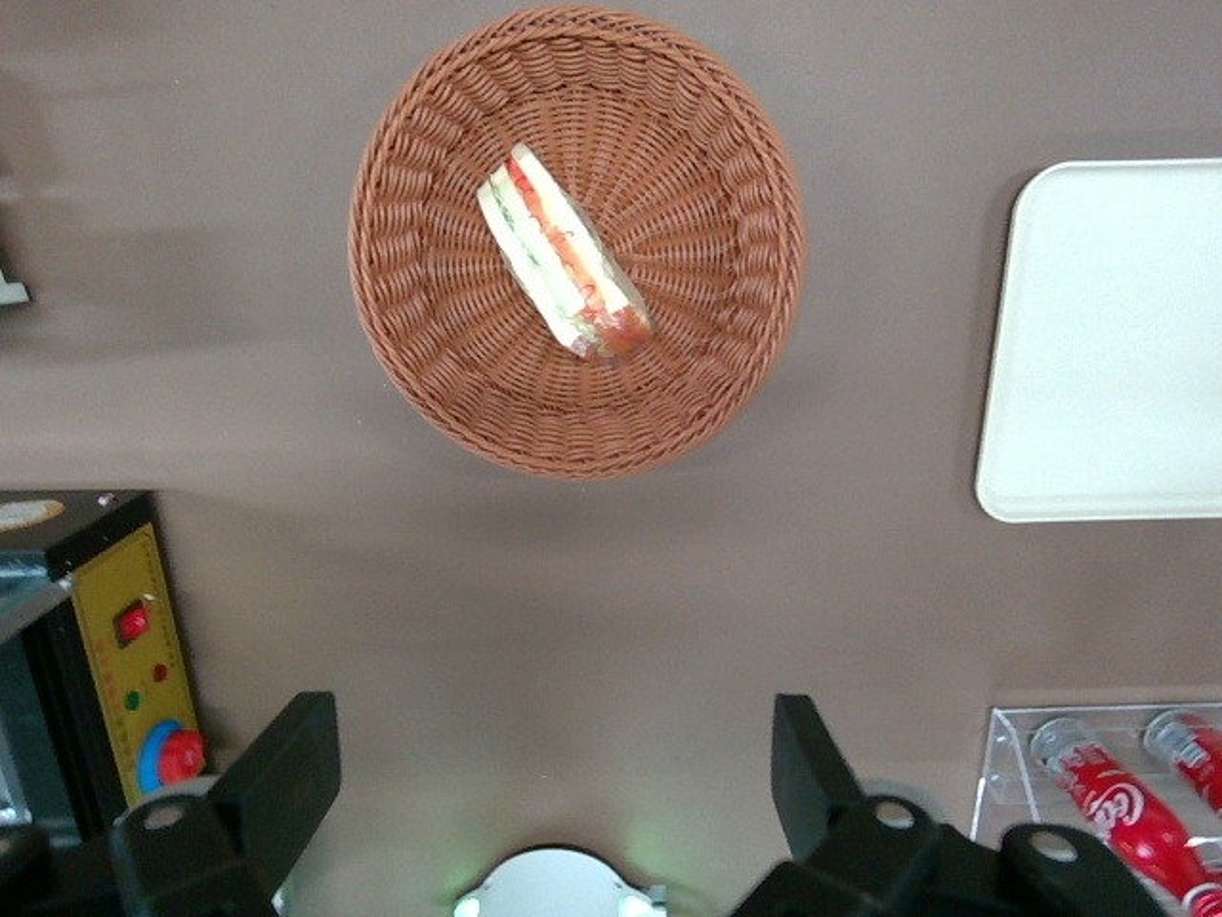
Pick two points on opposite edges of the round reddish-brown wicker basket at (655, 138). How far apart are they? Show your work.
Actual size ≈ 28.9 cm
Edge pixels: (350, 241), (802, 241)
Size in the image = 802 - 350 = 452 px
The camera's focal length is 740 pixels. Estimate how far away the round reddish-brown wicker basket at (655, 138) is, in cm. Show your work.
Distance from the camera = focal length · actual size / size in the image = 740 · 28.9 / 452 = 47.3 cm
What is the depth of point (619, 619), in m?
0.620
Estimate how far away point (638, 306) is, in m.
0.441
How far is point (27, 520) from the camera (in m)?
0.510
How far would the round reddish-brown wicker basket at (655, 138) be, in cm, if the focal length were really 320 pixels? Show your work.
Distance from the camera = focal length · actual size / size in the image = 320 · 28.9 / 452 = 20.5 cm
